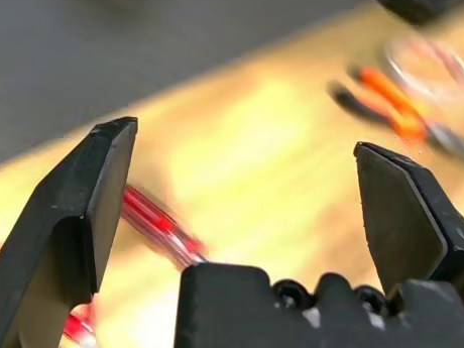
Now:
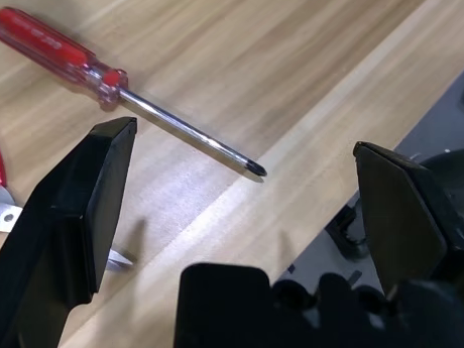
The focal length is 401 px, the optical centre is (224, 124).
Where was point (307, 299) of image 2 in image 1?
on the gripper
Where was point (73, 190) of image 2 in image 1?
on the gripper
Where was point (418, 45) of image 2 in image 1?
out of view
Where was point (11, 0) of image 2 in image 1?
hidden
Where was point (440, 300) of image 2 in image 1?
on the gripper
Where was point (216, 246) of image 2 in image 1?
out of view
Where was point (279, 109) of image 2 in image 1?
hidden
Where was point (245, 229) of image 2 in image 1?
out of view
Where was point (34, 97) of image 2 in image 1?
[123, 254]
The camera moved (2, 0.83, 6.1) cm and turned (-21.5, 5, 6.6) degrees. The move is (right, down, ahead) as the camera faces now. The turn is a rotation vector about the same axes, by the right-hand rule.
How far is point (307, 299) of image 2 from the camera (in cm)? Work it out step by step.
Same point in image 1: it moves with the camera, so can't triangulate
Estimated depth ≈ 6.2 cm
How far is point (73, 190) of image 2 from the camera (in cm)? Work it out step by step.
Same point in image 1: it moves with the camera, so can't triangulate
Estimated depth ≈ 8.8 cm
